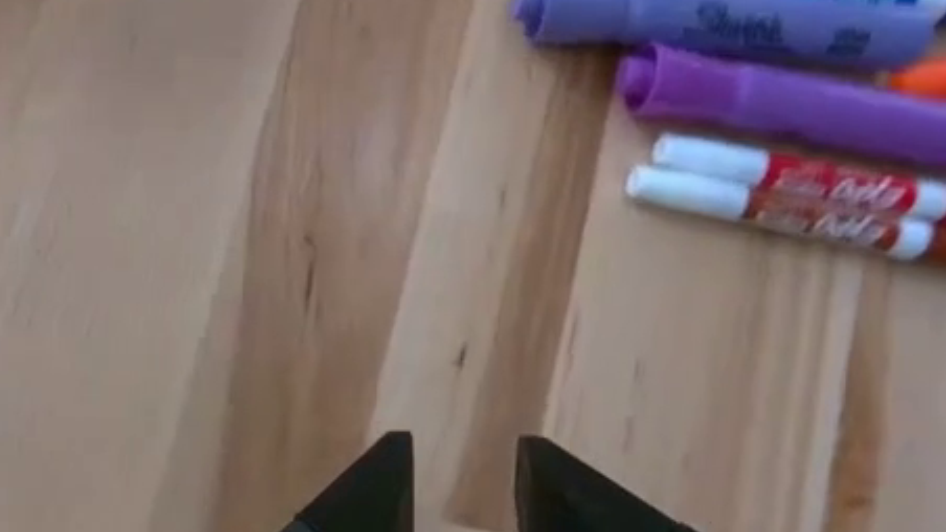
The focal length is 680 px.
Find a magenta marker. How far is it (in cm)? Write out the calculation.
Pixel: (677, 84)
Opposite edges: (815, 144), (826, 78)
Apparent size = √((826 − 815)² + (144 − 78)²) = 67 px
Real size ≈ 1.8 cm
Distance from the camera = focal length × real size / apparent size = 680 × 1.8 / 67 = 18.3 cm
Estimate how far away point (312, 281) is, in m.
0.166
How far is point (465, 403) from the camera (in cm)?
17.1
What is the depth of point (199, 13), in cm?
16.6
